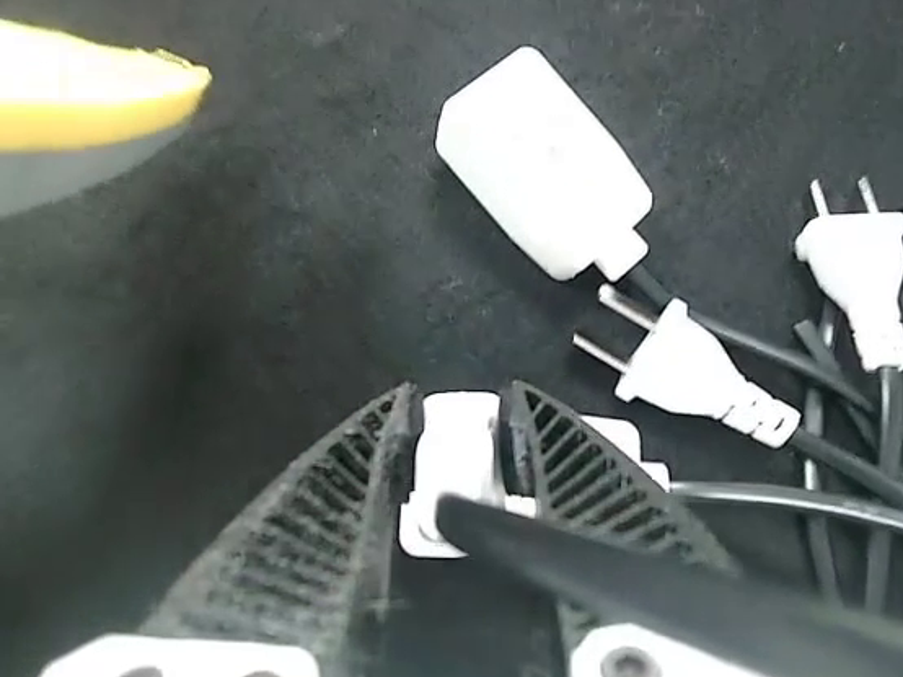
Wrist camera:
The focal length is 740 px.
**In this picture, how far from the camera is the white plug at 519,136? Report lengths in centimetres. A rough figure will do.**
The white plug at 519,136 sits about 17 centimetres away.

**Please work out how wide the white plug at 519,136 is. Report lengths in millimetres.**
Something like 34 millimetres.

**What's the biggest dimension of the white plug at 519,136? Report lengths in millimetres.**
Somewhere around 57 millimetres.

